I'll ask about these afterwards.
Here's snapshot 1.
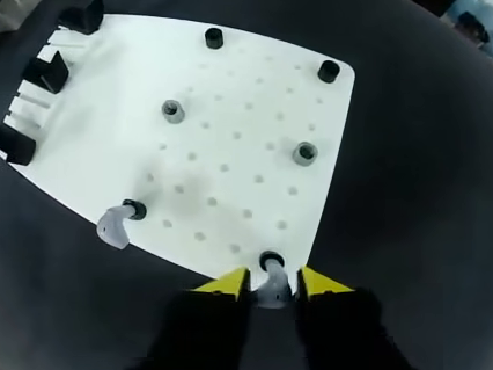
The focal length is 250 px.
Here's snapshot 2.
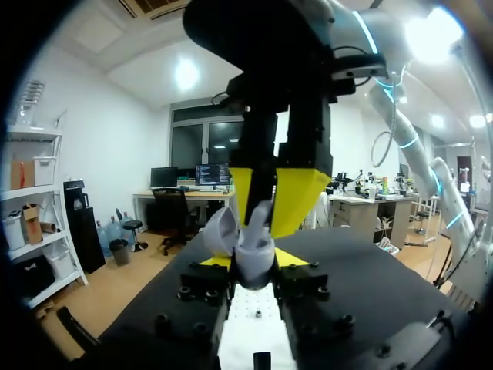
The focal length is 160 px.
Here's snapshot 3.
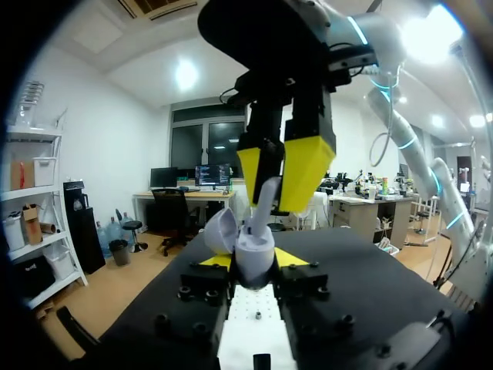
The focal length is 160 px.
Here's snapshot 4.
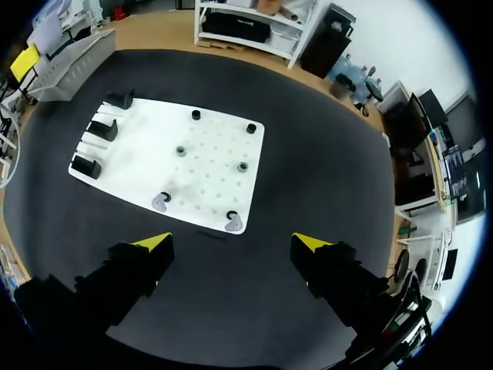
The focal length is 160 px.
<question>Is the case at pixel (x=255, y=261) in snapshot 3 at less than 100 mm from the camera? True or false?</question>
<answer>true</answer>
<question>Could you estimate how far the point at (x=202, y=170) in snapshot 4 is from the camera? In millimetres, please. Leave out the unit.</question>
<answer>198</answer>
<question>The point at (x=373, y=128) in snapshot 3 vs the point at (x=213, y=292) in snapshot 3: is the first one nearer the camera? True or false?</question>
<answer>false</answer>
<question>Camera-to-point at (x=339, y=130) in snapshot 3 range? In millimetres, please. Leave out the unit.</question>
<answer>2529</answer>
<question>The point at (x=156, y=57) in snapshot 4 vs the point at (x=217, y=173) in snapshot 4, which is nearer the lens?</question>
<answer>point at (x=217, y=173) in snapshot 4</answer>
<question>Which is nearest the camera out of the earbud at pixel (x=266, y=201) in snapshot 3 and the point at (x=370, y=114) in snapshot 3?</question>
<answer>earbud at pixel (x=266, y=201) in snapshot 3</answer>
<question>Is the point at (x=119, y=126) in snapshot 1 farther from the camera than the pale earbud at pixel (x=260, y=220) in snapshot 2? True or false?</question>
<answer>true</answer>
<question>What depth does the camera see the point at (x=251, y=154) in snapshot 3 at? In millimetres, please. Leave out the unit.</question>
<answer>97</answer>
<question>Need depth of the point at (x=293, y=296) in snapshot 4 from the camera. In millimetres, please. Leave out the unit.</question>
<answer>174</answer>
